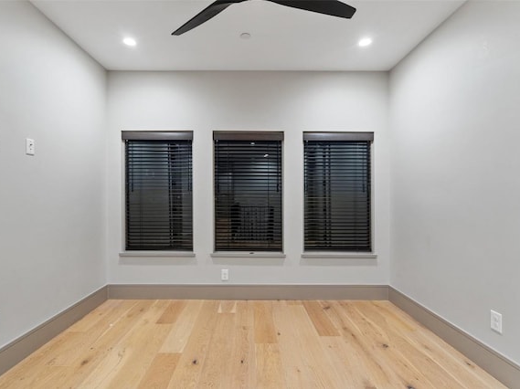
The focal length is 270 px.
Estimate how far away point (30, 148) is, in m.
2.06
